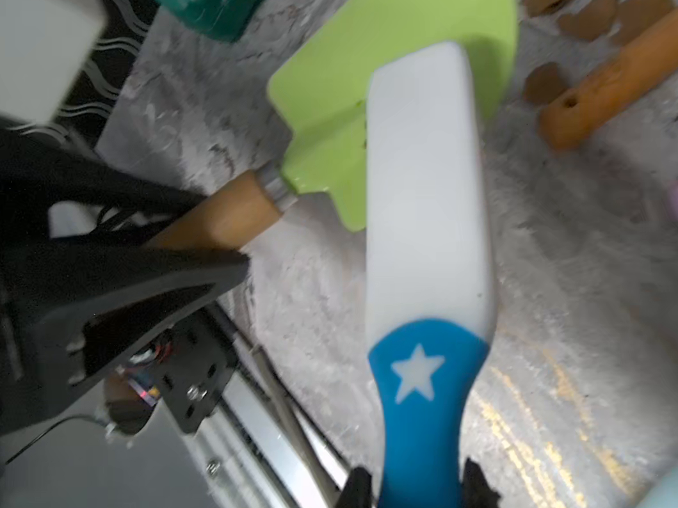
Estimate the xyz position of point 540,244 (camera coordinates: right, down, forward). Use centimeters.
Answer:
(10.6, -0.5, 21.0)

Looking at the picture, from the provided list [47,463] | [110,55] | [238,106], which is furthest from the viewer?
[110,55]

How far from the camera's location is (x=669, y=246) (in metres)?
0.173

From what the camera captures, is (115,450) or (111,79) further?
(111,79)

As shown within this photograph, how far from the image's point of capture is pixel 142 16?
0.549m

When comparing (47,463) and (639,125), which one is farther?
(47,463)

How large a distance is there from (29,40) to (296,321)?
0.781ft

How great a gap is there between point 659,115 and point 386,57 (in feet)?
0.453

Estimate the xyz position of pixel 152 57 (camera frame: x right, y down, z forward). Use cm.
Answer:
(-18.9, -19.3, 49.2)

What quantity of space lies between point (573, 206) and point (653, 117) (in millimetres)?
54

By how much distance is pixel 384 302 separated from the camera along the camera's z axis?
0.345 feet

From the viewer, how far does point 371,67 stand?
0.534 ft

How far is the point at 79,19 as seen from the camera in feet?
0.291

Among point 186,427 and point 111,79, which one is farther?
point 111,79

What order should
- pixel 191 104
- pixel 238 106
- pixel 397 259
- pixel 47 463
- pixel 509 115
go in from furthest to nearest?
pixel 47 463, pixel 191 104, pixel 238 106, pixel 509 115, pixel 397 259

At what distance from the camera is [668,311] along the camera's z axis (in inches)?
6.69

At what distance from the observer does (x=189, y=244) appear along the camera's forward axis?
17.6 centimetres

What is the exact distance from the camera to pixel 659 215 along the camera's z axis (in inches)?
6.96

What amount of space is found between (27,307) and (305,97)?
0.110m

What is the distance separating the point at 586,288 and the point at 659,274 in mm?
32

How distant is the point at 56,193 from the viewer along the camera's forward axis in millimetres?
155

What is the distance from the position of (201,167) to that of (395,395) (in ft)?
1.168

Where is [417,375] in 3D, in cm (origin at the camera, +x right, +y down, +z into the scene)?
(1.7, 2.4, 9.2)
